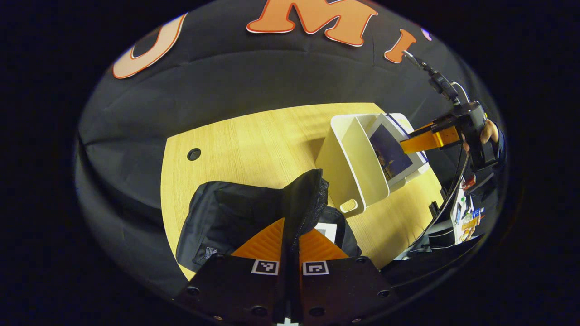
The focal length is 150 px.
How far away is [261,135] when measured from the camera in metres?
0.504

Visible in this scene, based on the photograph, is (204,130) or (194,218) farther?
(204,130)

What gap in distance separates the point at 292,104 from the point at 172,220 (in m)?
0.676

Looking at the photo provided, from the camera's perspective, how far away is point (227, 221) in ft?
0.997

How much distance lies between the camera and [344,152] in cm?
28.4

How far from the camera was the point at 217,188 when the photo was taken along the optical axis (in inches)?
13.55

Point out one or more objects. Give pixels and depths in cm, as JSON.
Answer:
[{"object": "schoolbag", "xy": [235, 218], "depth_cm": 31.3}, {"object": "desk", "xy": [245, 140], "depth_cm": 48.8}]

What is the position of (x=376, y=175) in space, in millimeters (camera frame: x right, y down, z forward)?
(214, 24, 305)

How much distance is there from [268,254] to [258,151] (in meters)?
0.415

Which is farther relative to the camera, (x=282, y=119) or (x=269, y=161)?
(x=282, y=119)

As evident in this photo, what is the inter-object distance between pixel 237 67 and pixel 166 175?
1.584ft

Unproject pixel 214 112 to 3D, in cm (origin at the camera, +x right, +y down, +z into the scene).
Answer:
(-28.2, -23.2, 46.3)

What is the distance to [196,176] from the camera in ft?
1.323

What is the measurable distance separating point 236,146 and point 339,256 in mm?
476

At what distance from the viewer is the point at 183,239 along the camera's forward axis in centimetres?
22.7

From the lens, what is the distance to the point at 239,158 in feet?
1.470

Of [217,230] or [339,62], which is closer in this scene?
[217,230]

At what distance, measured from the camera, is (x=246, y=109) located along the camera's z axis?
1.680ft
